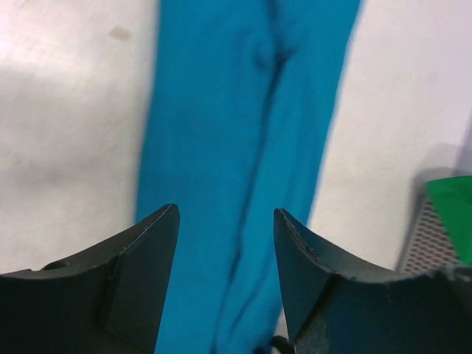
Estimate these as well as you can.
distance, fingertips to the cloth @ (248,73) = 0.16m
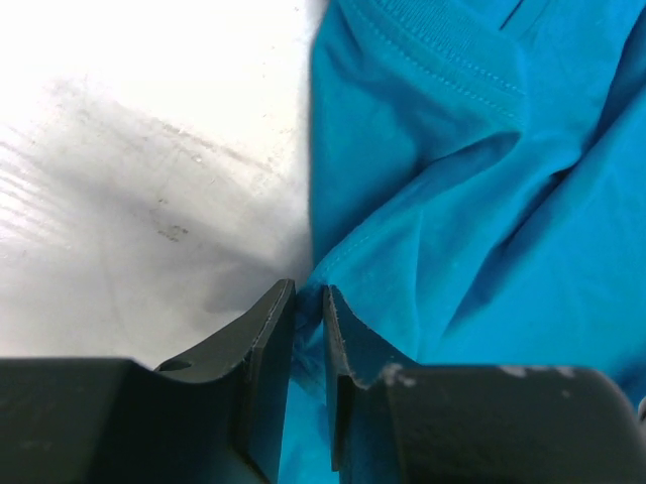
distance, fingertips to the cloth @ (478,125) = 0.10m
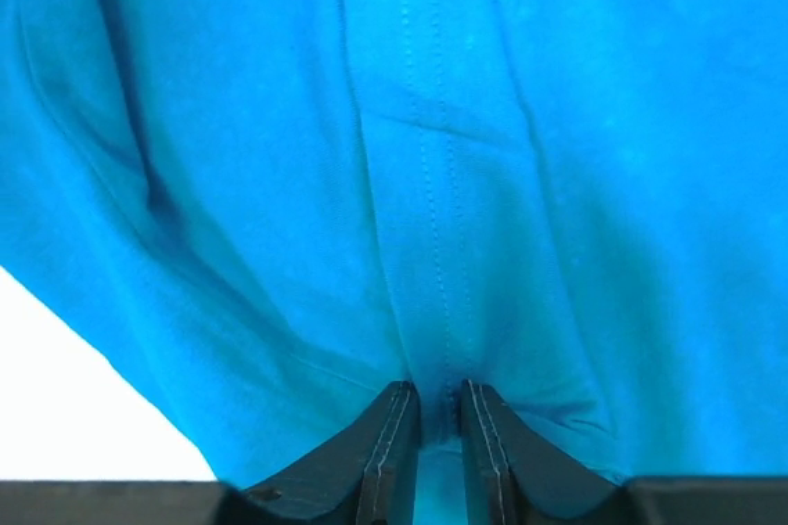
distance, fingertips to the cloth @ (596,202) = 0.07m
